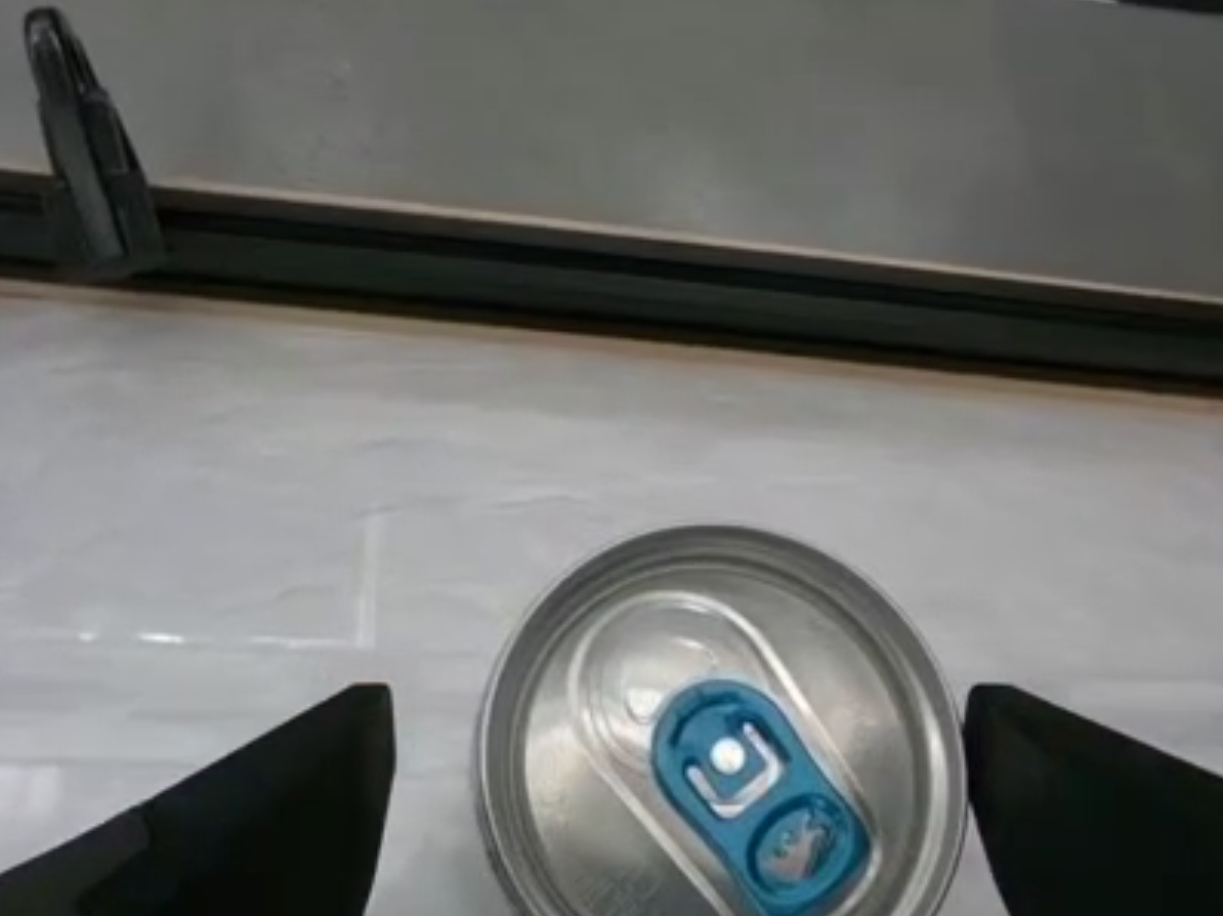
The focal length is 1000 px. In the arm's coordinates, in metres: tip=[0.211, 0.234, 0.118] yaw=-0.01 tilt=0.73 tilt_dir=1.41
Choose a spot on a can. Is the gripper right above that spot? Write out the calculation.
Can: pixel (726, 776)
Going straight down, the gripper lands at: (672, 724)
Error right in the picture ≈ 0.004 m
Error up in the picture ≈ -0.006 m
Picture right, in the arm's axes = (cos(yaw), sin(yaw)) = (cos(-0.01), sin(-0.01)) = (1.000, -0.010)
Picture up, in the arm's axes = (-sin(yaw), cos(yaw)) = (0.010, 1.000)
Move = error right × picture right + error up × picture up = 0.004 × (1.000, -0.010) + (-0.006) × (0.010, 1.000) = (0.004, -0.006) m
Goal = tip + move = (0.211, 0.234) + (0.004, -0.006) = (0.215, 0.228) m
Length of the move = √(0.004² + (-0.006)²) = 0.007 m
Lined up (within 0.02 m)? 0.007 < 0.02, so yes
